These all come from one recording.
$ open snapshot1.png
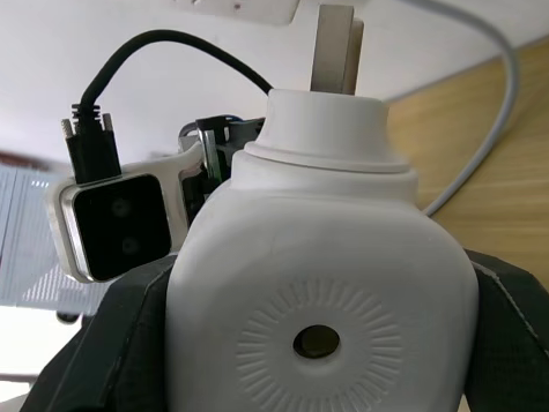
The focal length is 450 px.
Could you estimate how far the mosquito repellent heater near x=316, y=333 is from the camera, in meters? Around 0.08 m
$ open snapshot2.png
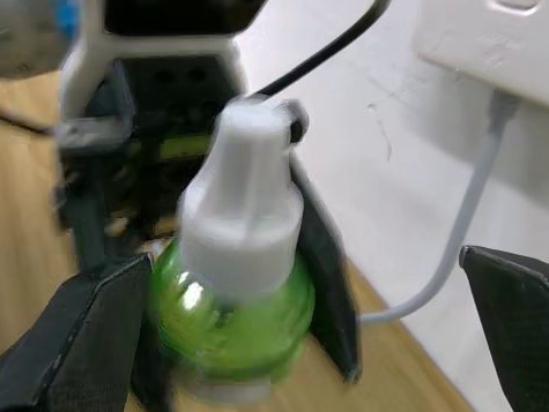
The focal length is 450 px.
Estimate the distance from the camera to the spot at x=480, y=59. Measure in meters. Around 0.19 m
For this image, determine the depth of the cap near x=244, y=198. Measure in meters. Around 0.09 m
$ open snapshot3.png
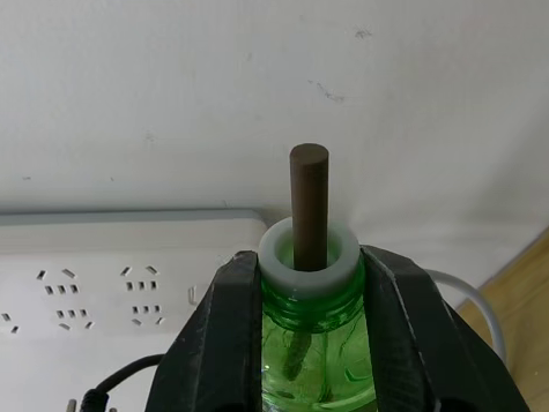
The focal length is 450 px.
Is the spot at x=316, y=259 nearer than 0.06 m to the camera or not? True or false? False
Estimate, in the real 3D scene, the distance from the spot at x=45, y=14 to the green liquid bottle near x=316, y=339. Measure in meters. Around 0.15 m
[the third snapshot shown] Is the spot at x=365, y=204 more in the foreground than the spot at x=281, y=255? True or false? False
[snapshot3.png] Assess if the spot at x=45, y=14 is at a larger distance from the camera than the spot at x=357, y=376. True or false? True
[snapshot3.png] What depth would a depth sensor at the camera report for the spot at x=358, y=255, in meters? Around 0.09 m
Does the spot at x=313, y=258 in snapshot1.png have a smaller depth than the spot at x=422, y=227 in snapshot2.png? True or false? True
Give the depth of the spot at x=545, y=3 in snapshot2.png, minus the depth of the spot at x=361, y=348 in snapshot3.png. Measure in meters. 0.07 m
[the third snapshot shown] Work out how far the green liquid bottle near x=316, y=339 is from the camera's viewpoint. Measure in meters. Around 0.09 m
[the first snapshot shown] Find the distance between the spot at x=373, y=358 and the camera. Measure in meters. Around 0.08 m
